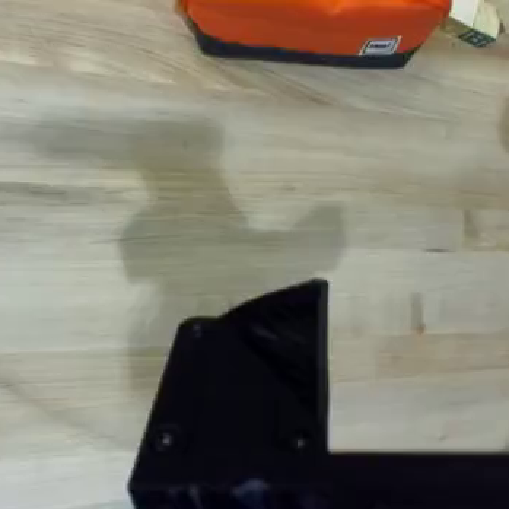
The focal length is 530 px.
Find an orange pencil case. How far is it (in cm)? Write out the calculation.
Pixel: (359, 34)
Endpoints: (194, 33), (429, 33)
Apparent span = 429 - 194 = 235 px
True span ≈ 20.8 cm
Depth = focal length × true span / apparent span = 530 × 20.8 / 235 = 46.9 cm
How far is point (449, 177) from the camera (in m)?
0.57
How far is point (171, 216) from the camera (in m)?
0.47
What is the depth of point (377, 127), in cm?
53.4
